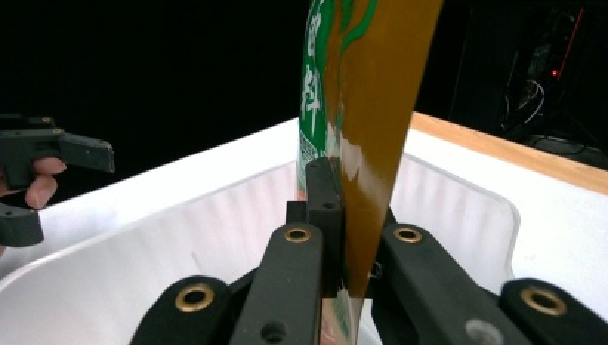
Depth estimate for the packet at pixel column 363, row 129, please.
6.6 cm

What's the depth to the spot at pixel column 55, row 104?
79.6 cm

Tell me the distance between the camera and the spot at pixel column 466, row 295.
5.5 cm

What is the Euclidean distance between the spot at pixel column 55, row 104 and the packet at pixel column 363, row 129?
97.7 cm

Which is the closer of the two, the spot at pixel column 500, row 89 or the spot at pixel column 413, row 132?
the spot at pixel column 413, row 132

